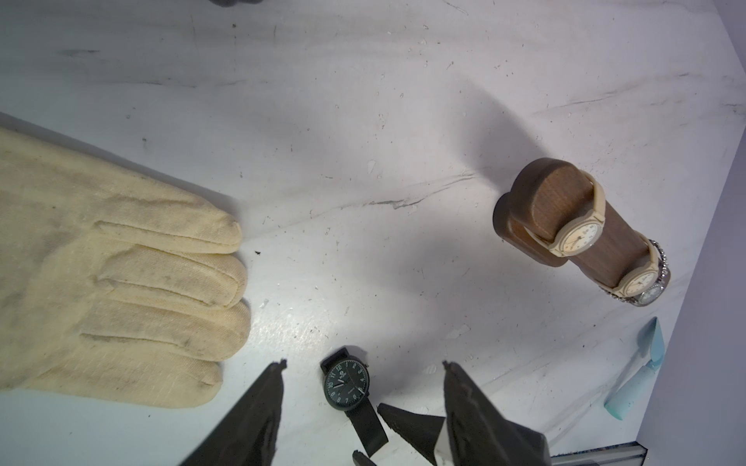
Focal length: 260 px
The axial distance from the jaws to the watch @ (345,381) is 0.08 m.
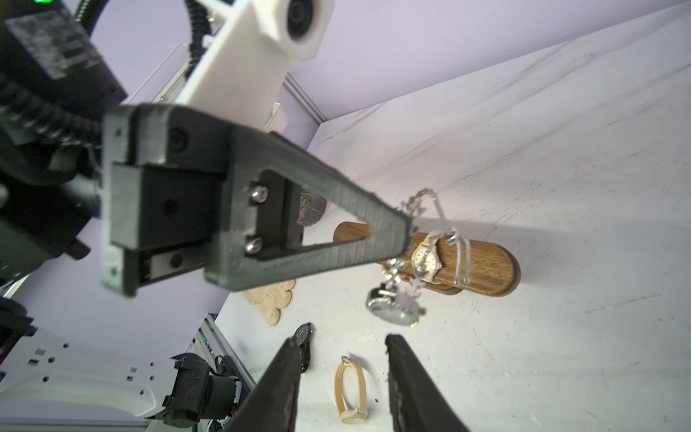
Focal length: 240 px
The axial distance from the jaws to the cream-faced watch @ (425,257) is 0.16 m.
